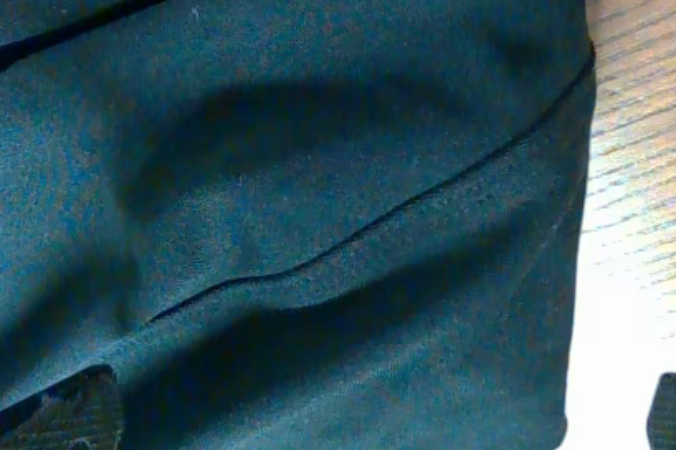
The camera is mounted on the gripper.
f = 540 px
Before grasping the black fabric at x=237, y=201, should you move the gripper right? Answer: Nope
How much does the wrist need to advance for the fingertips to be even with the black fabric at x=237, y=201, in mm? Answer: To be level with the black fabric at x=237, y=201, the gripper must still advance 16 mm.
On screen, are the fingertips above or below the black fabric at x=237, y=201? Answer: The fingertips appear below the black fabric at x=237, y=201 in the photo.
